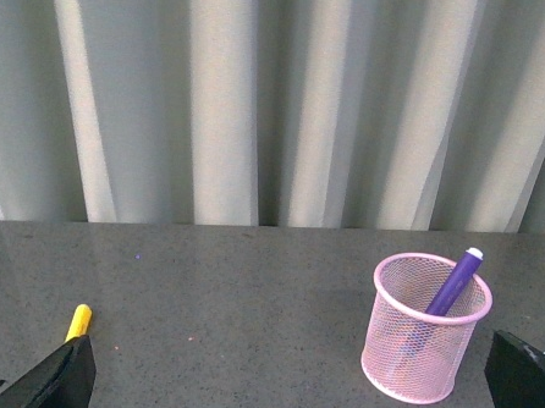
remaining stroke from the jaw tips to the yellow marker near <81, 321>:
29.4 centimeters.
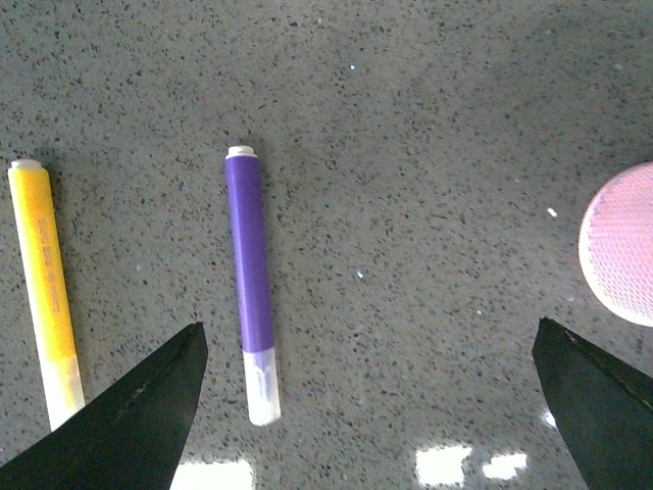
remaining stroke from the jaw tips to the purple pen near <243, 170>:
10.5 centimeters.
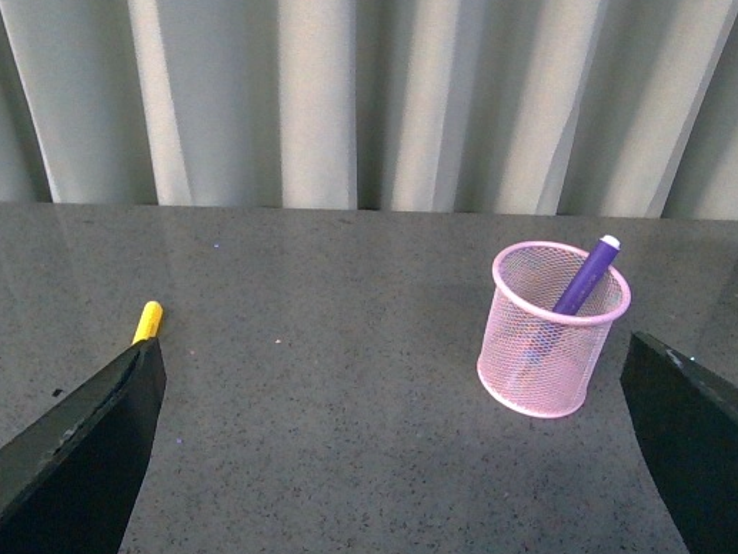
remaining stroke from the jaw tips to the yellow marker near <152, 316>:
30.0 centimeters.
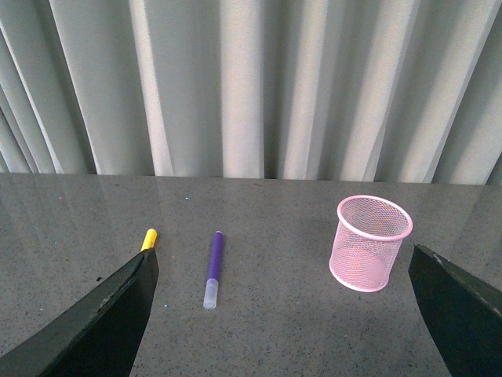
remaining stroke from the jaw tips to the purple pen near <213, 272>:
23.3 centimeters.
